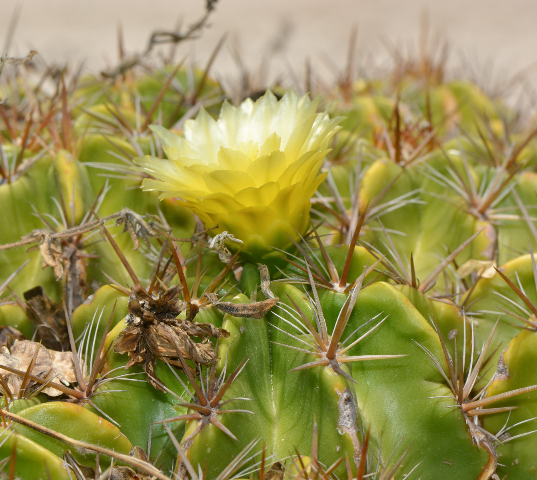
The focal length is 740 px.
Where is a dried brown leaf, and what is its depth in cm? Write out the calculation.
Pixel: (47, 319)
Opposite edges: (31, 289), (62, 349)
Size in pixels = sqrt((62 - 31)^2 + (349 - 289)^2) = 68 px
Physical size ≈ 1.6 cm
Depth = focal length * physical size / size in pixels = 740 * 1.6 / 68 = 17.4 cm
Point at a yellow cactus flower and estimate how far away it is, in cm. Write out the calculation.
Pixel: (247, 167)
Opposite edges: (142, 186), (328, 151)
Size in pixels = sqrt((328 - 142)^2 + (186 - 151)^2) = 189 px
Physical size ≈ 4.0 cm
Depth = focal length * physical size / size in pixels = 740 * 4.0 / 189 = 15.7 cm
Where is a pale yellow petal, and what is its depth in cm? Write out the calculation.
Pixel: (227, 181)
Opposite edges: (203, 180), (254, 182)
Size in pixels = sqrt((254 - 203)^2 + (182 - 180)^2) = 51 px
Physical size ≈ 1.0 cm
Depth = focal length * physical size / size in pixels = 740 * 1.0 / 51 = 14.5 cm
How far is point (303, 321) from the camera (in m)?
0.154
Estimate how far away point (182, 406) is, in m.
0.151
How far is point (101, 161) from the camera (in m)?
0.203
